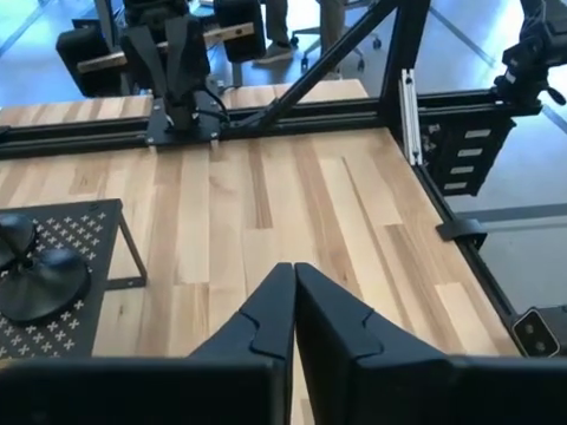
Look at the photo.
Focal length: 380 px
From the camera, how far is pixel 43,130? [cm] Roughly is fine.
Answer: 68 cm
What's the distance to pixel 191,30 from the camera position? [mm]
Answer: 348 mm
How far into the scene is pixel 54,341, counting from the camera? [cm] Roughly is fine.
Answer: 27 cm
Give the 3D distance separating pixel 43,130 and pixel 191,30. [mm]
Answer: 495 mm
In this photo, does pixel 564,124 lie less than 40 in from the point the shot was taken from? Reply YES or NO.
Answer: NO
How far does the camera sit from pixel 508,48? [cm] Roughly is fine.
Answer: 72 cm
